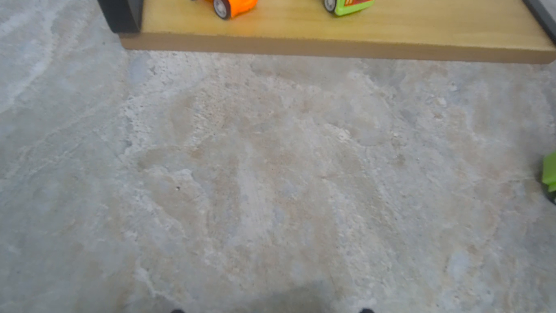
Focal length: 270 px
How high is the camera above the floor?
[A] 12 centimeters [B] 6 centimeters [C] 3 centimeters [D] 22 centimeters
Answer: A
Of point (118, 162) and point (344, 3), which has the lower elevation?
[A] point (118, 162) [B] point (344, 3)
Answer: A
